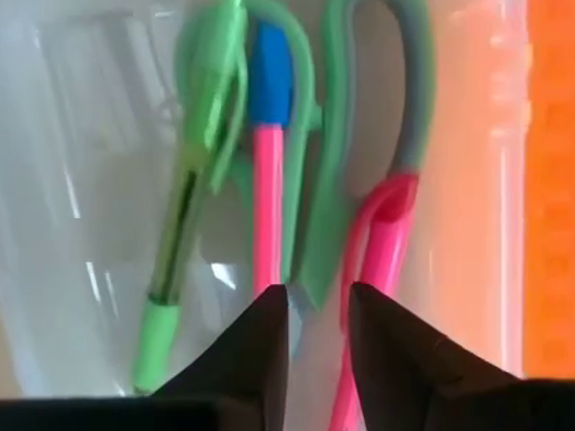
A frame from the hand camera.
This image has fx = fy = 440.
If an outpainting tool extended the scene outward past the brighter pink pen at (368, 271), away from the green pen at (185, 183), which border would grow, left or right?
right
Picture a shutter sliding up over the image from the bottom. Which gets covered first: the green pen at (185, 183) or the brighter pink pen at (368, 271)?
the brighter pink pen
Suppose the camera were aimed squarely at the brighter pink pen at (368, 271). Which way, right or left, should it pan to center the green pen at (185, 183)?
left
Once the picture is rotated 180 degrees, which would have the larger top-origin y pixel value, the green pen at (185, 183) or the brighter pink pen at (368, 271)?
the green pen
